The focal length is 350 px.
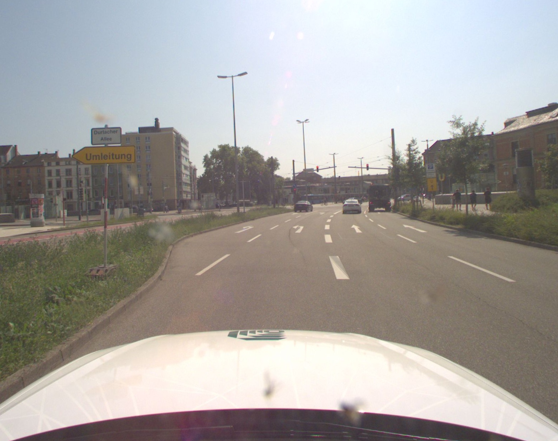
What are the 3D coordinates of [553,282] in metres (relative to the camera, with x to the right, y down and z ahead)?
(4.79, 1.05, 6.60)

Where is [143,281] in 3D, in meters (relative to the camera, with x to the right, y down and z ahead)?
(-2.39, 1.05, 5.95)

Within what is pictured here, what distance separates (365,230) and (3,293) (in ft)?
48.8

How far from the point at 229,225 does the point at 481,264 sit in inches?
610

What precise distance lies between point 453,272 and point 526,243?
5.83 metres

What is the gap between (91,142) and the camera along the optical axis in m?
6.30

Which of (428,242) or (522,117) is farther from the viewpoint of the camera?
(522,117)

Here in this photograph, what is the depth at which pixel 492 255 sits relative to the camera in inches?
372

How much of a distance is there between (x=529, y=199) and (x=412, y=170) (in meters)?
8.02

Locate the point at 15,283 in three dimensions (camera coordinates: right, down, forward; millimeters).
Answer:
(-4169, 977, 5181)

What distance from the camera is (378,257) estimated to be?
9.33 meters

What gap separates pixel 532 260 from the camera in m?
8.79

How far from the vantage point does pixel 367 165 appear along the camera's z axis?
160 ft

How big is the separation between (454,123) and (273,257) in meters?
13.5

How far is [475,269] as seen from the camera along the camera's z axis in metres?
7.83

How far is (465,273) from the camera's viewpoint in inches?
291

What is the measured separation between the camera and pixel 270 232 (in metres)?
16.8

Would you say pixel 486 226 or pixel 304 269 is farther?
pixel 486 226

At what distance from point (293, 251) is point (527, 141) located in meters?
61.6

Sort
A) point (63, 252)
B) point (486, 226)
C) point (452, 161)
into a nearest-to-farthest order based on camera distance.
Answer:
point (63, 252), point (486, 226), point (452, 161)

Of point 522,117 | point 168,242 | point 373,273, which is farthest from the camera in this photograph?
point 522,117

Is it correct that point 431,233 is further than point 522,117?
No

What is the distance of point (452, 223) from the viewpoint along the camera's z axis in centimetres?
1907
